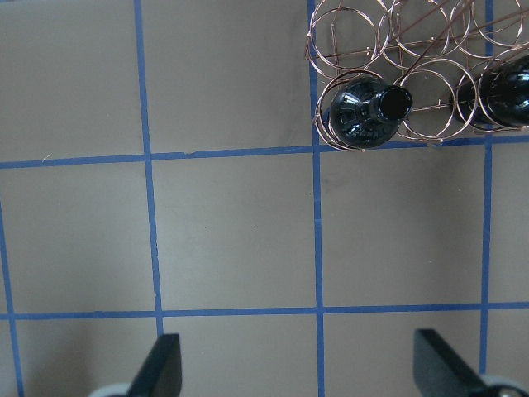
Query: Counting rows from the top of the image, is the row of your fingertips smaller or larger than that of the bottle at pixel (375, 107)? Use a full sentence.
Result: The row number is larger for the fingertips.
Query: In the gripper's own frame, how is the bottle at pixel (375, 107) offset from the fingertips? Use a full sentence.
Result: The TCP reaches the bottle at pixel (375, 107) after a tool-frame translation of 73 mm to the right, 116 mm up and 150 mm forward.
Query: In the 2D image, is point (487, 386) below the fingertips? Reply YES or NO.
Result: YES.
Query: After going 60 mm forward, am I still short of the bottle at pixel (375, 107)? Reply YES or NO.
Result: YES.
